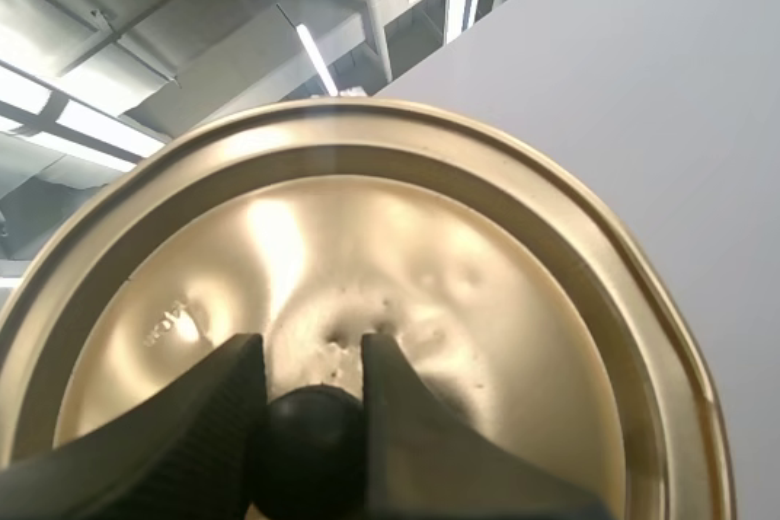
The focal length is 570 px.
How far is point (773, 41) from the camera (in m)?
0.43
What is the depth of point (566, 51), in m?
0.46
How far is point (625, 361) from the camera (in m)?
0.12
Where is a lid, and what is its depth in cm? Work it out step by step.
Pixel: (480, 308)
Endpoints: (28, 274), (697, 355)
Span in the image = √((697 - 28)² + (355 - 274)²) = 674 px
Physical span ≈ 15.2 cm
Depth = focal length × physical span / span in the image = 570 × 15.2 / 674 = 12.9 cm
